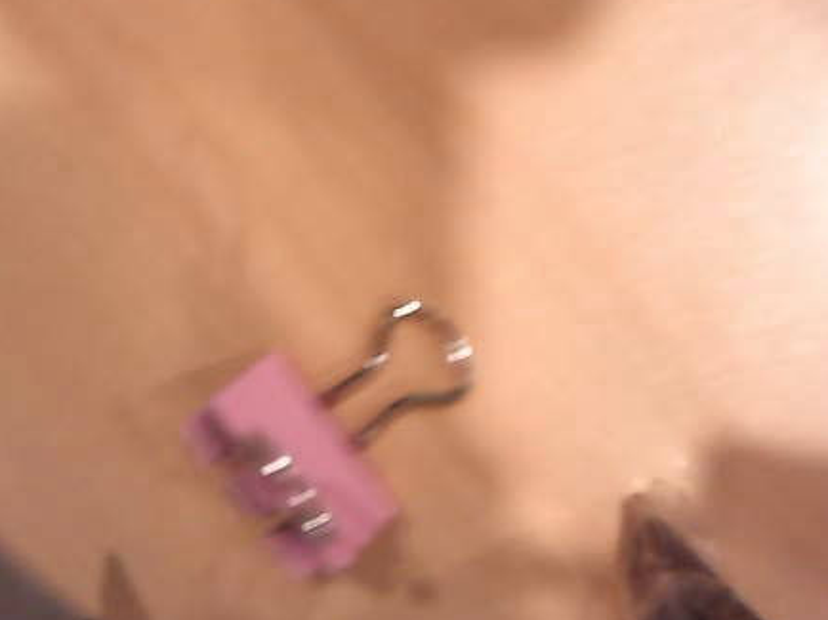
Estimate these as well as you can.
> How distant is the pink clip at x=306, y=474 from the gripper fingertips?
0.02 m
